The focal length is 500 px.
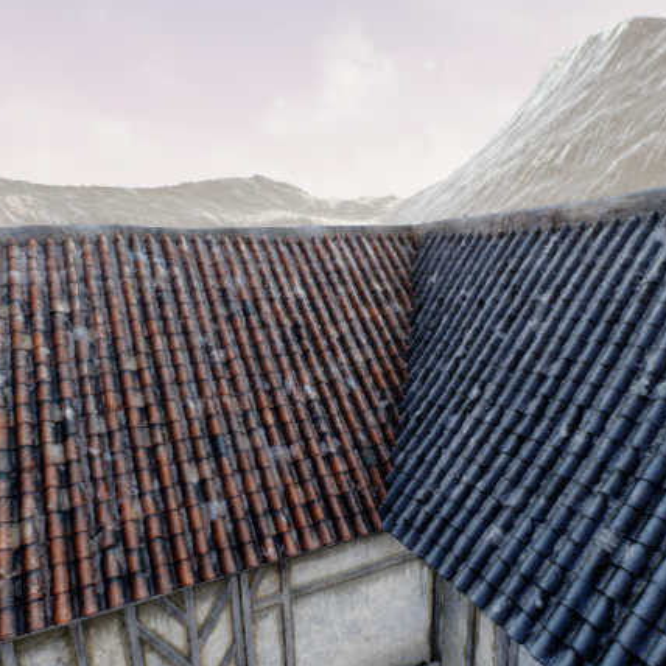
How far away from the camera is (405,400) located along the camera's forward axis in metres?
5.77

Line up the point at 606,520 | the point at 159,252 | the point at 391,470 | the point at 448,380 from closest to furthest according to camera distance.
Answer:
the point at 606,520 → the point at 391,470 → the point at 448,380 → the point at 159,252

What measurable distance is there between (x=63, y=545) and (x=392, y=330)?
4406mm

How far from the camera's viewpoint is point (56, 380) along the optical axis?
4.82 metres

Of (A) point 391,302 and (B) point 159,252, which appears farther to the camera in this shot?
(A) point 391,302

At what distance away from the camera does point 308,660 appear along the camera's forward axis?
4776 mm

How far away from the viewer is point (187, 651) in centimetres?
419

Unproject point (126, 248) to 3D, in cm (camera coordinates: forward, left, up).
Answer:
(615, 251, 101)

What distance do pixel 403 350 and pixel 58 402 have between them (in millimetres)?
3961

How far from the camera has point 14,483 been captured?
410 cm

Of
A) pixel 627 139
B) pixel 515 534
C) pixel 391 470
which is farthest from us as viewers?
pixel 627 139

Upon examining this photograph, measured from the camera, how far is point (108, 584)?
12.4ft

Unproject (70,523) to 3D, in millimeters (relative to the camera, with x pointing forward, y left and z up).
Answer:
(4023, 2218, -1618)

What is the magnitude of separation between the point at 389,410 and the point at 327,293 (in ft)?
6.03

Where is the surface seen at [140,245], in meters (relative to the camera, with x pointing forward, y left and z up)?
(6.25, 2.38, 1.06)

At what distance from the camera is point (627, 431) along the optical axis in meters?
3.66

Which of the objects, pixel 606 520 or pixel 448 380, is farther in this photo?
pixel 448 380

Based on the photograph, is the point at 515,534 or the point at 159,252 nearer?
the point at 515,534

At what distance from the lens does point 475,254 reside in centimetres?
647

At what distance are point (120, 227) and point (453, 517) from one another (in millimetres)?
5061

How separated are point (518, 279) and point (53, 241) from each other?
531 centimetres

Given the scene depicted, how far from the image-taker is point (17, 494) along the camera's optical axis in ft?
13.3

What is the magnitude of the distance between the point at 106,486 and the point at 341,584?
249cm
